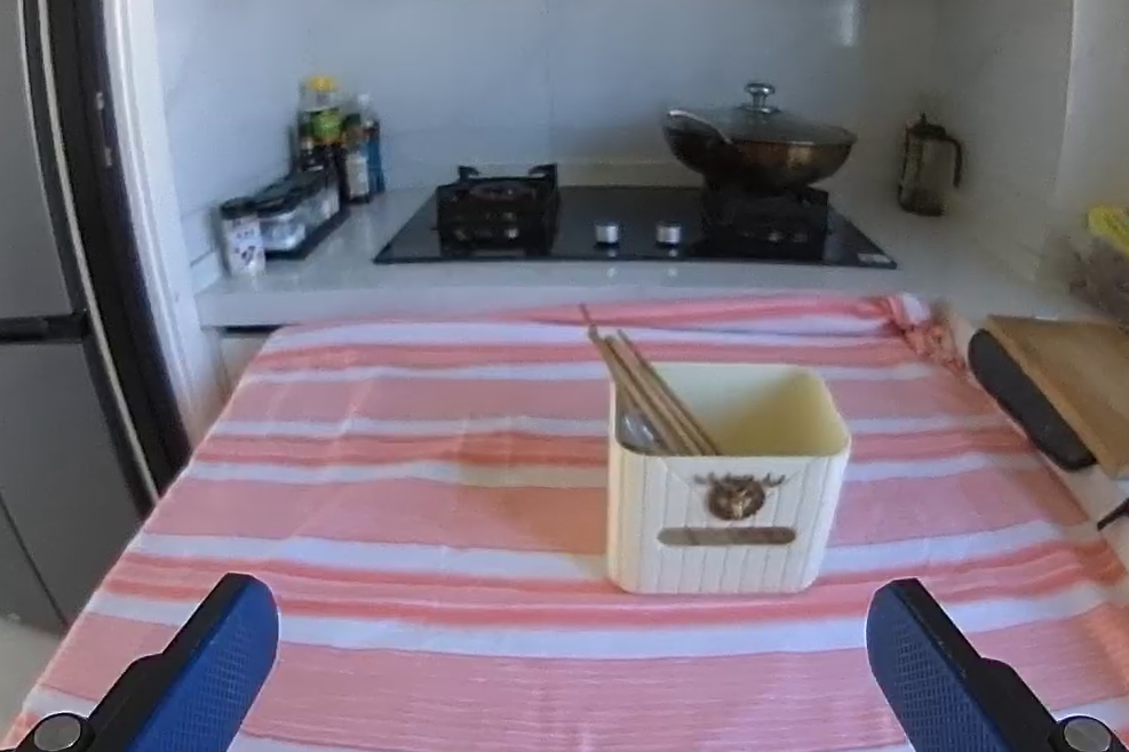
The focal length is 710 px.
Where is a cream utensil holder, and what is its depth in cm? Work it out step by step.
Position in the image: (742, 520)
Opposite edges: (609, 477), (842, 480)
Span in the image = √((842 − 609)² + (480 − 477)²) = 233 px
Real span ≈ 15.6 cm
Distance = focal length × real span ÷ span in the image = 710 × 15.6 ÷ 233 = 47.5 cm
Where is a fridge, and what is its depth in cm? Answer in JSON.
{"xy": [17, 391], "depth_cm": 93.3}
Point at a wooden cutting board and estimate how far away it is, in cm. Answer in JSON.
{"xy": [1123, 406], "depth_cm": 55.2}
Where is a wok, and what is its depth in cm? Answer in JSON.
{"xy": [755, 149], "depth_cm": 95.1}
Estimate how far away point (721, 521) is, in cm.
45.9
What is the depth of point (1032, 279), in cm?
92.8
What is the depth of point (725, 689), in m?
0.416
